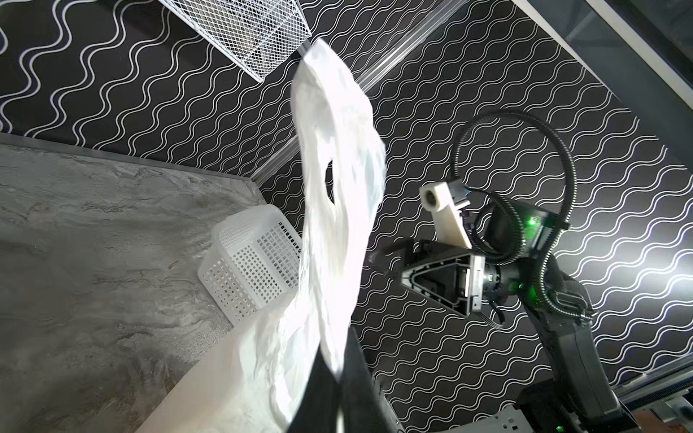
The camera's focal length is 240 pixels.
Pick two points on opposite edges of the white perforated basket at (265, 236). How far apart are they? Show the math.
Physical size ≈ 24.5 cm
Edges: (205, 287), (296, 232)
Apparent size = √((296 - 205)² + (287 - 232)²) = 106 px
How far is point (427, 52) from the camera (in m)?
0.740
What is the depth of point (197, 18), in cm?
24.9
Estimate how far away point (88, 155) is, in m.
0.398
